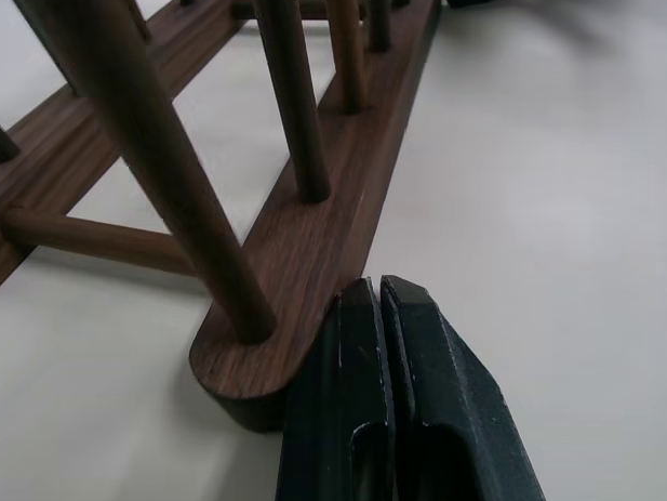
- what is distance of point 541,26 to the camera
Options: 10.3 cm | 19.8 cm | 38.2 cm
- 19.8 cm
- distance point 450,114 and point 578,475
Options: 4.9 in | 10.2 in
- 4.9 in
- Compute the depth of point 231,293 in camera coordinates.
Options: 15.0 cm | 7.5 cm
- 7.5 cm
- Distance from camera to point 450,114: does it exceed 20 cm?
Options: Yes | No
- No
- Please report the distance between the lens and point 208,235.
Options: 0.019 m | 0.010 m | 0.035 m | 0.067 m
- 0.067 m
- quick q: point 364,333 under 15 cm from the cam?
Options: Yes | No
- Yes
